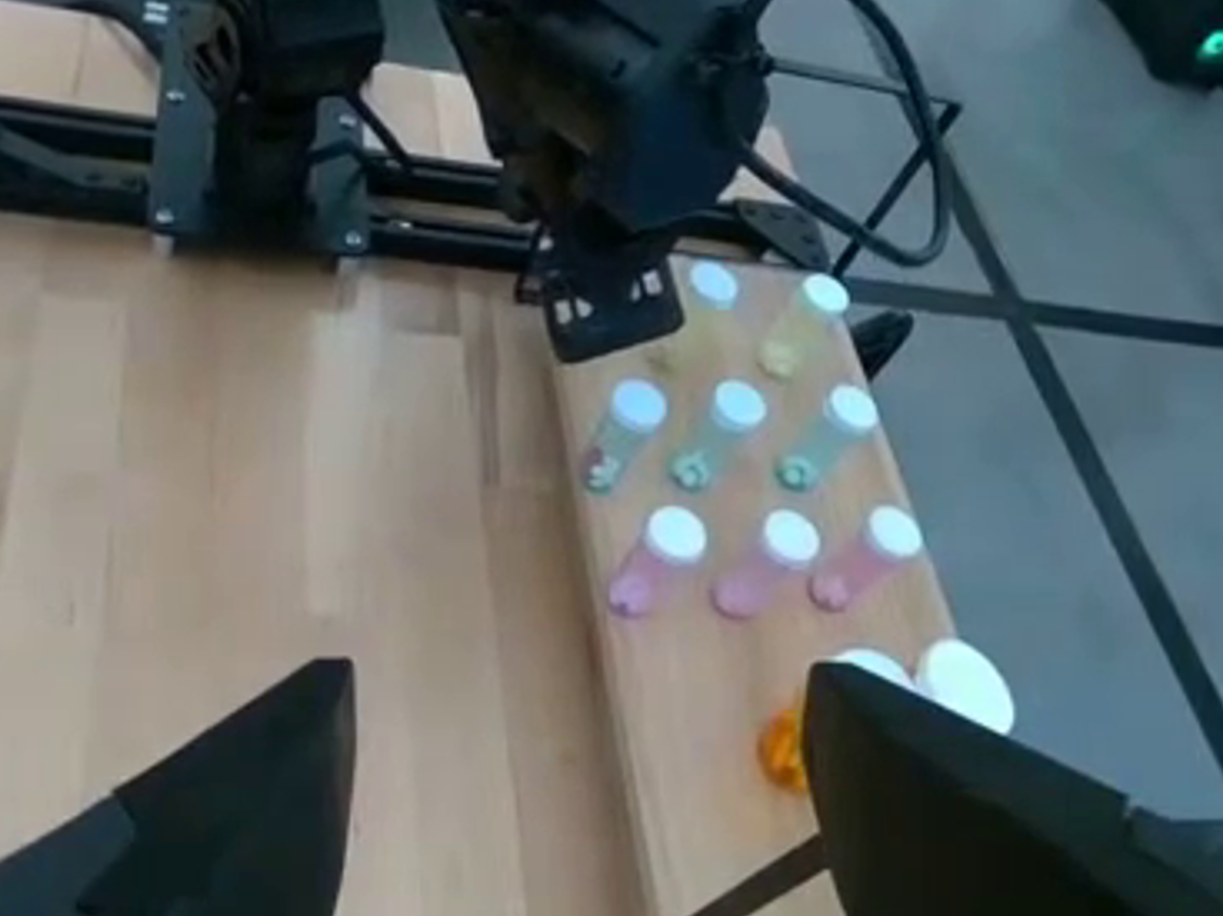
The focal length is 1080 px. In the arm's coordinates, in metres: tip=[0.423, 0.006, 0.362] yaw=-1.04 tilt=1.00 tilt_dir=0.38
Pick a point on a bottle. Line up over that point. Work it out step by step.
Bottle: at (881, 551)
Spot straight below the gripper: below the picture
Offset right in the picture ≈ 0.245 m
Offset up in the picture ≈ 0.236 m
Picture right, in the arm's axes = (cos(yaw), sin(yaw)) = (cos(-1.04), sin(-1.04)) = (0.506, -0.862)
Picture up, in the arm's axes = (-sin(yaw), cos(yaw)) = (0.862, 0.506)
Move = offset right × picture right + offset up × picture up = 0.245 × (0.506, -0.862) + 0.236 × (0.862, 0.506) = (0.327, -0.092) m
New position = tip + move = (0.423, 0.006) + (0.327, -0.092) = (0.750, -0.086) m
Length of the move = √(0.327² + (-0.092)²) = 0.340 m
Lined up before moving (within 0.02 m)? 0.340 ≥ 0.02, so no
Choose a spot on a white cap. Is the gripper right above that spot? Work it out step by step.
White cap: at (961, 664)
Spot straight below the gripper: below the picture
Offset right in the picture ≈ 0.263 m
Offset up in the picture ≈ 0.174 m
Picture right, in the arm's axes = (cos(yaw), sin(yaw)) = (cos(-1.04), sin(-1.04)) = (0.506, -0.862)
Picture up, in the arm's axes = (-sin(yaw), cos(yaw)) = (0.862, 0.506)
Move = offset right × picture right + offset up × picture up = 0.263 × (0.506, -0.862) + 0.174 × (0.862, 0.506) = (0.283, -0.139) m
New position = tip + move = (0.423, 0.006) + (0.283, -0.139) = (0.706, -0.133) m
Length of the move = √(0.283² + (-0.139)²) = 0.315 m
Lined up (within 0.02 m)? 0.315 ≥ 0.02, so no
